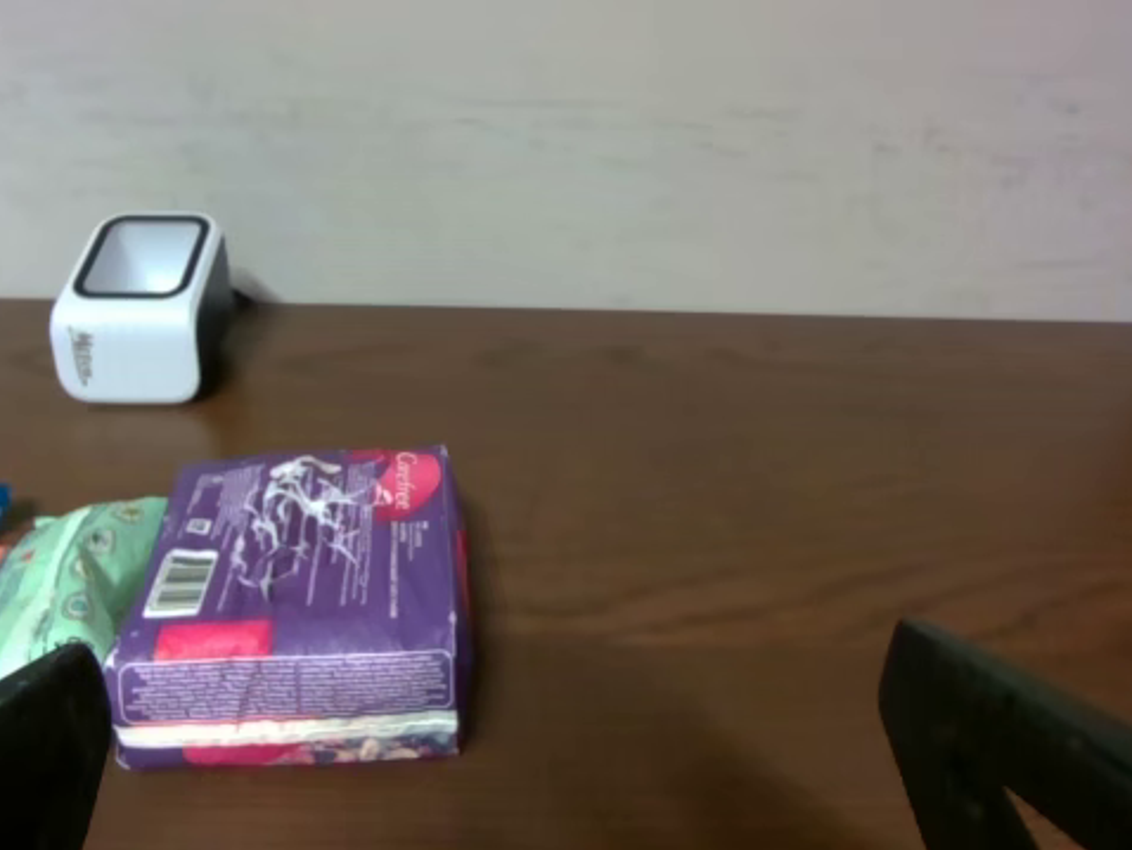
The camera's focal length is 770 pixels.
The real width of the purple box is roughly 0.111 metres.
The camera is separated from the purple box by 0.257 metres.
In this image, the depth of the scanner is roughly 0.448 metres.
